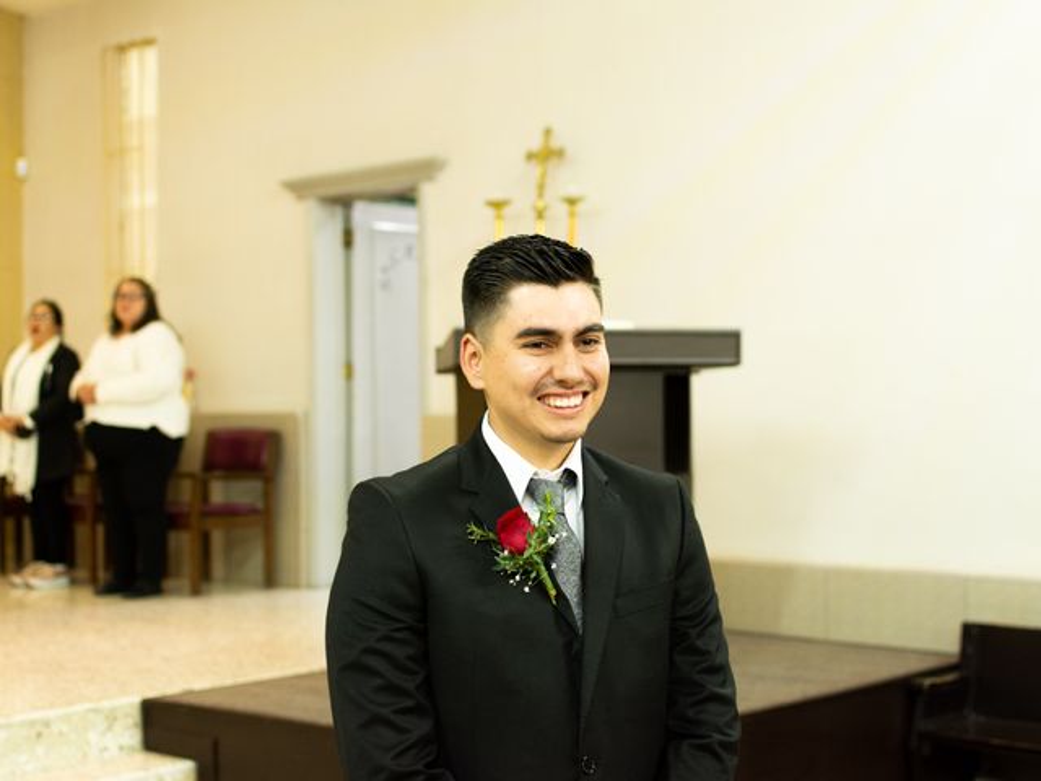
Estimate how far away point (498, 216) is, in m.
6.807
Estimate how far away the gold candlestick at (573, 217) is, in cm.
668.8
